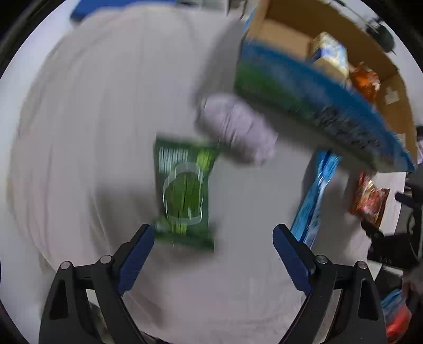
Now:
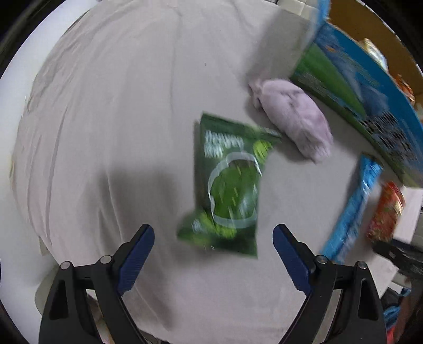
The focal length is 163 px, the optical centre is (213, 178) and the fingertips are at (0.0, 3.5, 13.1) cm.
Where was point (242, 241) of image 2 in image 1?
[194, 236]
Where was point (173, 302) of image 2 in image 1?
[161, 300]
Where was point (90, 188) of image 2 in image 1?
[79, 205]
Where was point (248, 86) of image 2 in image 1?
[197, 104]
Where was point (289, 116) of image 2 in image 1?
[228, 129]
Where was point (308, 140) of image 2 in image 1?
[245, 147]
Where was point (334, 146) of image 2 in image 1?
[281, 146]
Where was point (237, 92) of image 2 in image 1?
[187, 110]
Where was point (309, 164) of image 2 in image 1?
[253, 166]
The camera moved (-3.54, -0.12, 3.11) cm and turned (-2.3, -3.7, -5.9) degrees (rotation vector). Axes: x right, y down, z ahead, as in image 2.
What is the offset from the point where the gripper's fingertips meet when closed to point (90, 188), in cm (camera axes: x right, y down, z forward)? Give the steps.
In image 1: (79, 205)
Lens distortion: too large to triangulate
Estimated depth ≈ 15.6 cm
Right of the camera ≈ -15.0 cm
Down from the camera ≈ 1.2 cm
From the fingertips = (right, down, depth) - fingertips = (-15.0, 1.2, 15.6) - (0.0, 3.5, 13.1) = (-15.0, -2.3, 2.5) cm
Would closing now pinch that exact spot? no
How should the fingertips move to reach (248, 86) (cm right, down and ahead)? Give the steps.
In image 1: (197, 104)
Lens distortion: too large to triangulate
Estimated depth ≈ 15.1 cm
Right of the camera ≈ 3.7 cm
Down from the camera ≈ -9.8 cm
From the fingertips = (right, down, depth) - fingertips = (3.7, -9.8, 15.1) - (0.0, 3.5, 13.1) = (3.7, -13.3, 2.0) cm
Would closing now pinch that exact spot? no
